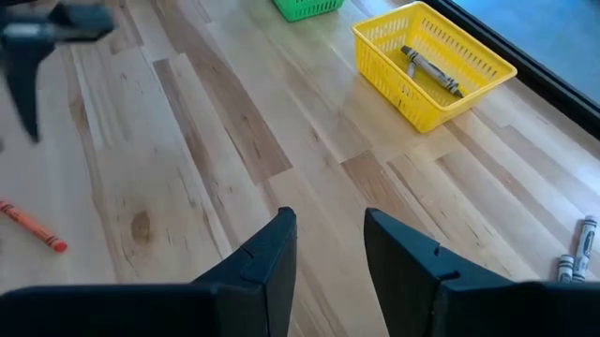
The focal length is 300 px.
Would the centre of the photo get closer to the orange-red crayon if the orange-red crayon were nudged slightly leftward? no
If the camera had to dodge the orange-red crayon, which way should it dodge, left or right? right
